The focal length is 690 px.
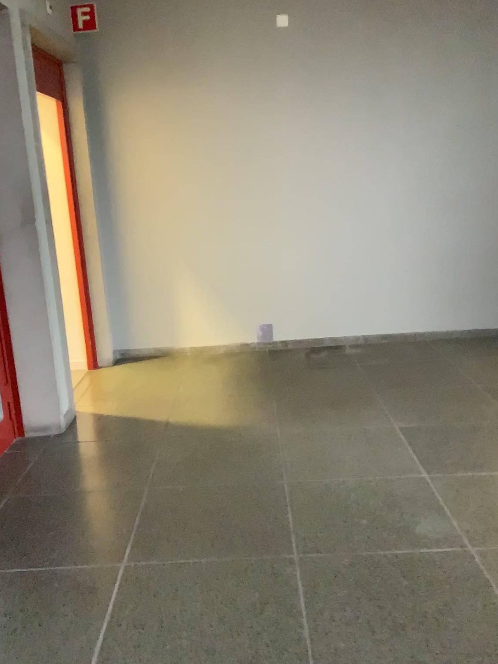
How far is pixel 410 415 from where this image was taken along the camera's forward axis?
13.7 feet

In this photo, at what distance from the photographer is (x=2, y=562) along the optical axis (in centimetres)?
276

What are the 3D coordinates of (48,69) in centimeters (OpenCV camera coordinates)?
(-141, -184, 483)

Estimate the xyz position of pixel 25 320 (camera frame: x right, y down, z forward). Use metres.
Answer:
(-1.33, -0.07, 4.07)

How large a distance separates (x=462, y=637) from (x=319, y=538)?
0.75 meters

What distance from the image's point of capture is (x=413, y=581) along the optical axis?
250cm

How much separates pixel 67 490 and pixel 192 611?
48.2 inches

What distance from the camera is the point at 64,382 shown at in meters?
4.29

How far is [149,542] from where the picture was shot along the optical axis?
9.39 ft

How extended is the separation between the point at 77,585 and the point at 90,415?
1.91 metres

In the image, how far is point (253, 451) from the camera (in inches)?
148

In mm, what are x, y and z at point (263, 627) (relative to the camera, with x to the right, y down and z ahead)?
(48, 984, 2292)

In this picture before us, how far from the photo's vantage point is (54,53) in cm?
487

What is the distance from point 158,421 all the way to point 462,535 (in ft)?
6.74

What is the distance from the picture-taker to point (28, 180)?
13.0ft

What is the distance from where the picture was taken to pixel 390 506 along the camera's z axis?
3064mm
